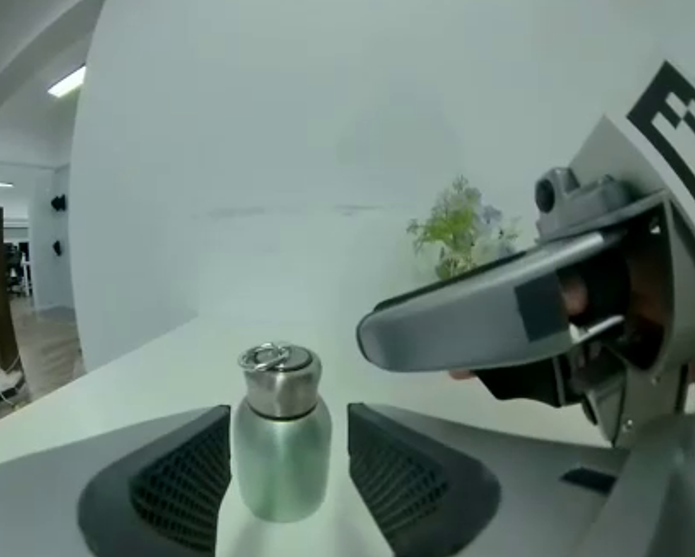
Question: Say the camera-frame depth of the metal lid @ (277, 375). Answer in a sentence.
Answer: I'd estimate 13.8 cm.

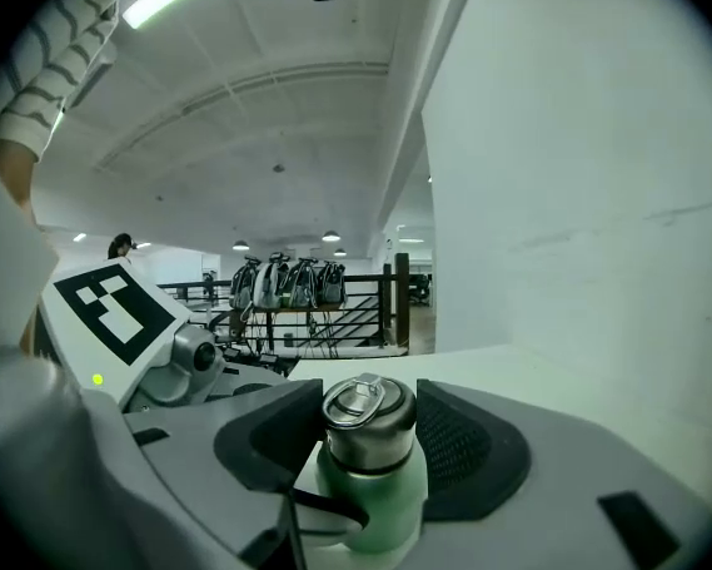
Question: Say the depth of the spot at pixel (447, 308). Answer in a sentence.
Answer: I'd estimate 89.5 cm.

